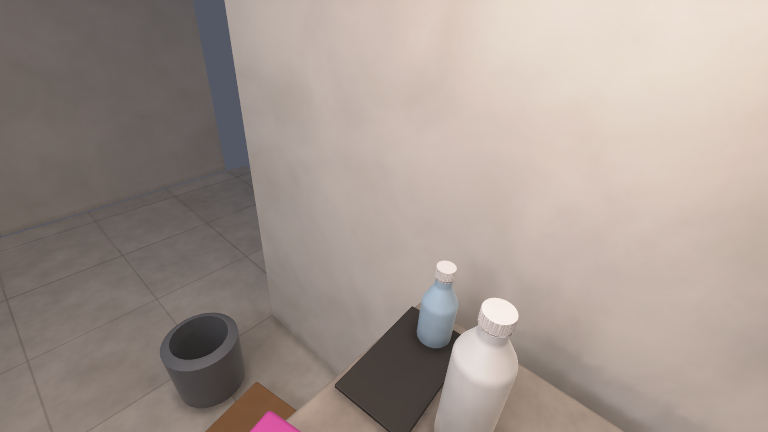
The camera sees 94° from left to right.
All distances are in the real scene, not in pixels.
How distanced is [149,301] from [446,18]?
2.301 meters

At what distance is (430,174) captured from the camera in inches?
37.31

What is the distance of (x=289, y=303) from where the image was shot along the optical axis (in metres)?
1.906

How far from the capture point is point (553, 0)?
624 millimetres

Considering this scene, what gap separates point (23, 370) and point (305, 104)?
6.445ft

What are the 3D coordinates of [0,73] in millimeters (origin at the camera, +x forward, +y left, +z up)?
(2303, 2467, 917)

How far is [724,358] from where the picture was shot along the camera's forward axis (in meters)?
0.650

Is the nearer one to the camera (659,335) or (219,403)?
(659,335)

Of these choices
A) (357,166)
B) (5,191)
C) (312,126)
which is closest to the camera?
(357,166)

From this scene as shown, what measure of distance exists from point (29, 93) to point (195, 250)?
1.513 m

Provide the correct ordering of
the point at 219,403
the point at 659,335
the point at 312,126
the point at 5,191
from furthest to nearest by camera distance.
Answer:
the point at 5,191 → the point at 219,403 → the point at 312,126 → the point at 659,335

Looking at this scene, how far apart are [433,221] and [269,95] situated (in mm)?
787

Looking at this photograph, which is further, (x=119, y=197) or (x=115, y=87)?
(x=119, y=197)

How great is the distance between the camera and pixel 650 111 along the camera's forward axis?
0.591 metres

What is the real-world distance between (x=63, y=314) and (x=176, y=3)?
2408 mm

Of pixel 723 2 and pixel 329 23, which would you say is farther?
pixel 329 23

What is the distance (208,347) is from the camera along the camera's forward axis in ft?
6.000

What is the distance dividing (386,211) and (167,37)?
2.889 meters

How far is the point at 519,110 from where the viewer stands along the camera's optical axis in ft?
2.402

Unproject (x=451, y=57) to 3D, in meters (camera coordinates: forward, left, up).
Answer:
(0.788, -0.149, 0.349)

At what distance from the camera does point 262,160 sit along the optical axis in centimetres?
152.9

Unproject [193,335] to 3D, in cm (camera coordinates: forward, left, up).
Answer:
(173.1, 92.1, -57.8)

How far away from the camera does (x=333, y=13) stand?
0.967 meters
